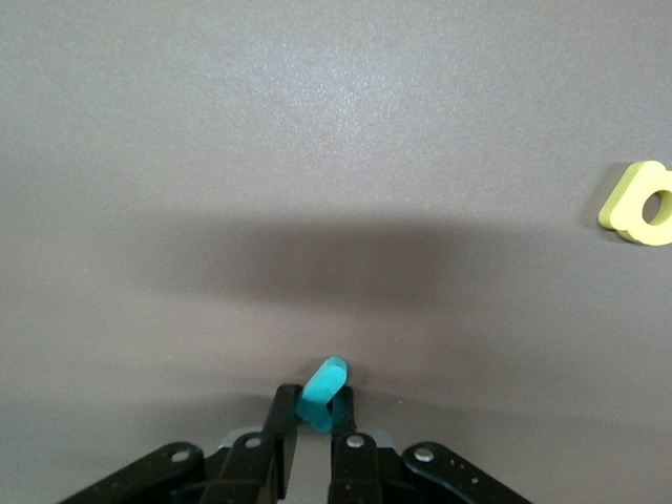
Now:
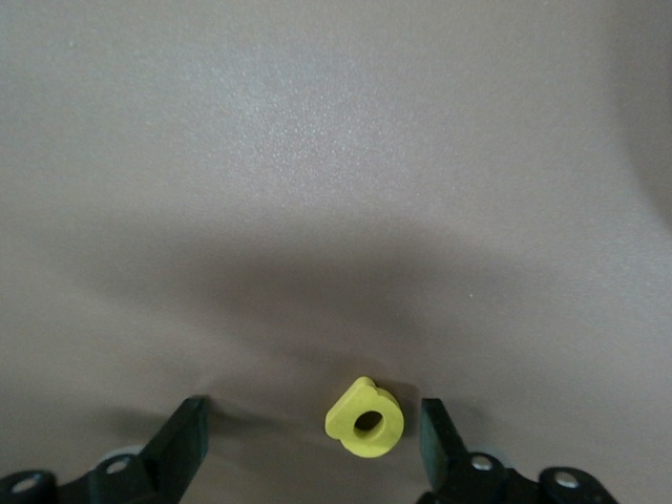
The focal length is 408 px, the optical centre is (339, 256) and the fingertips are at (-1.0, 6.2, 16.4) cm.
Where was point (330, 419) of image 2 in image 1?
[612, 210]
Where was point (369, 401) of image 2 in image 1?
[656, 178]
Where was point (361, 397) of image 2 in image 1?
[647, 175]
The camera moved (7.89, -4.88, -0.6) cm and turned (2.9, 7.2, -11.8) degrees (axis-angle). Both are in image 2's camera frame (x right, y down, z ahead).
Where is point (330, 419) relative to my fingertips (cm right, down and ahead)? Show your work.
Same point in image 1: (612, 210)
Lens distortion: small
Corrected for the turn = (612, 210) rotated by (-2.9, -7.2, 11.8) degrees = (544, 281)
Disparity in x = 544 - 330 = 214 px
Pixels from centre = 544 - 339 = 205 px
Depth = (focal length * move right - pixels from centre * move ahead) / disparity = (408 * 7.89 - 205 * (-0.6)) / 214 = (3219.12 - (-123)) / 214 = 3342.12 / 214 = 15.6 cm
Right of the camera = (x - centre x) * depth / focal length = (330 - 339) * 15.6 / 408 = -0.3 cm
Down from the camera = (y - centre y) * depth / focal length = (419 - 256) * 15.6 / 408 = 6.2 cm
From the fingertips = (right, down, depth) - fingertips = (-0.3, 6.2, 15.6) - (-1.0, 6.2, 16.4) = (0.7, 0.0, -0.8) cm
Is that point where the fingertips would close? yes
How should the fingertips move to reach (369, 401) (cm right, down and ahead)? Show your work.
Same point in image 1: (656, 178)
Lens distortion: small
Corrected for the turn = (656, 178) rotated by (-2.9, -7.2, 11.8) degrees = (586, 260)
Disparity in x = 586 - 369 = 217 px
Pixels from centre = 586 - 339 = 247 px
Depth = (focal length * move right - pixels from centre * move ahead) / disparity = (408 * 7.89 - 247 * (-0.6)) / 217 = (3219.12 - (-148.2)) / 217 = 3367.32 / 217 = 15.5 cm
Right of the camera = (x - centre x) * depth / focal length = (369 - 339) * 15.5 / 408 = 1.1 cm
Down from the camera = (y - centre y) * depth / focal length = (401 - 256) * 15.5 / 408 = 5.5 cm
From the fingertips = (right, down, depth) - fingertips = (1.1, 5.5, 15.5) - (-1.0, 6.2, 16.4) = (2.1, -0.7, -0.9) cm
Is that point where the fingertips would close? maybe
